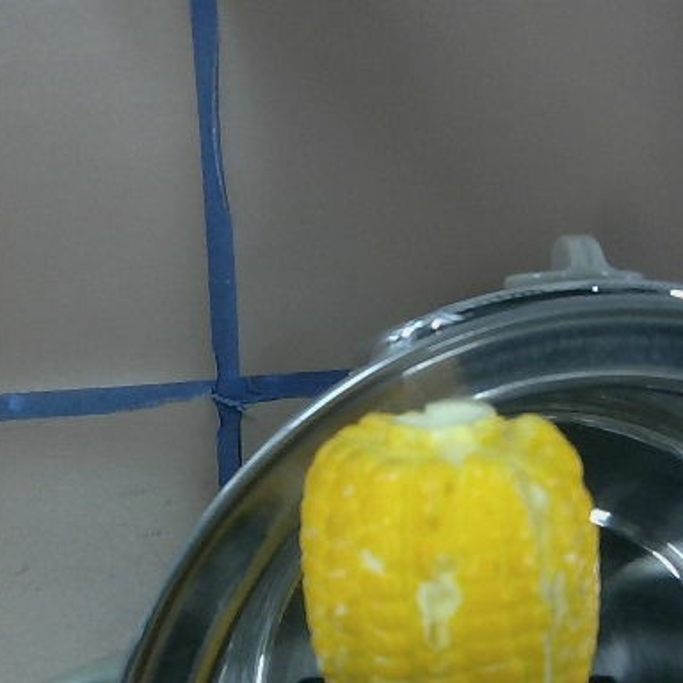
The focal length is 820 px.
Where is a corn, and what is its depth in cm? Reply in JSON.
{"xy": [447, 534], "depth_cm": 14.0}
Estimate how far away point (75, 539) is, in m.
0.31
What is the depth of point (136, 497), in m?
0.31
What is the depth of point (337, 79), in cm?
31.4
